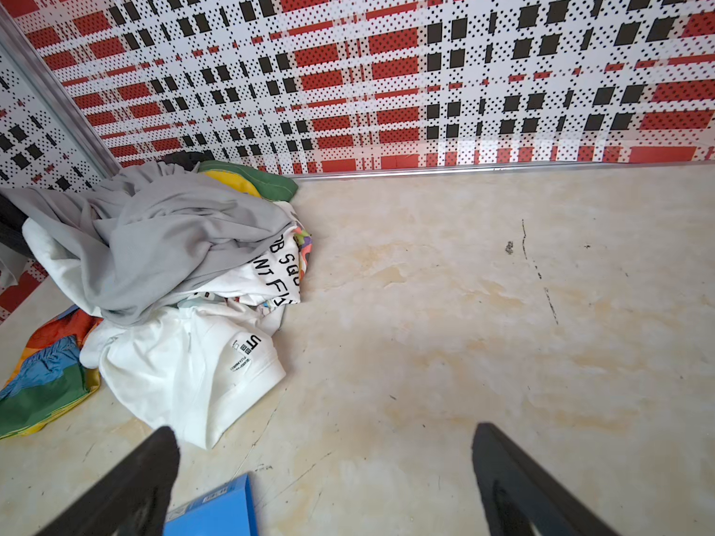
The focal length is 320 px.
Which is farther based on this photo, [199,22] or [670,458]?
[199,22]

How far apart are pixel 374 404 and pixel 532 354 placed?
0.153 metres

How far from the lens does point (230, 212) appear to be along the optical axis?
14.53 inches

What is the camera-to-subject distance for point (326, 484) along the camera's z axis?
10.42 inches

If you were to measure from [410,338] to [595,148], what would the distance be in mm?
406

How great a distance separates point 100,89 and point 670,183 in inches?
35.71

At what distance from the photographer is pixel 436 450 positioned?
0.891 feet

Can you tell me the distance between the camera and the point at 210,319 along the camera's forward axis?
305mm

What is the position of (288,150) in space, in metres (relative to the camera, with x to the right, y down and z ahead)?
(-0.135, -0.213, 0.602)

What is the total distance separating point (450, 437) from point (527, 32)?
0.455m

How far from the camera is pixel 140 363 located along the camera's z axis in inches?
12.50

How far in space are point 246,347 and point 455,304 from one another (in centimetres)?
22.4

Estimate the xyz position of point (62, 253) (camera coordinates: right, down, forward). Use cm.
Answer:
(-30.7, -1.4, 30.0)

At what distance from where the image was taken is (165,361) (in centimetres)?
32.3

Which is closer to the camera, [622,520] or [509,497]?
[509,497]

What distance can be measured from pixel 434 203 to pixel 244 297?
0.955 ft

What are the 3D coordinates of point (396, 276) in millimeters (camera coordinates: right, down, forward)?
(46, 9, 395)

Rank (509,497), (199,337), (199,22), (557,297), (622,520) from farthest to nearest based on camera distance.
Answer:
(199,22) → (557,297) → (199,337) → (622,520) → (509,497)

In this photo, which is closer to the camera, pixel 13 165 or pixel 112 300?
pixel 112 300

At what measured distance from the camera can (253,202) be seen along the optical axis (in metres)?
0.386

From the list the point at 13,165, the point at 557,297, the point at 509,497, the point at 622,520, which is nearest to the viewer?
the point at 509,497

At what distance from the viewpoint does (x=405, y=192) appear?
0.496m

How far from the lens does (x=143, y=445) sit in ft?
0.270
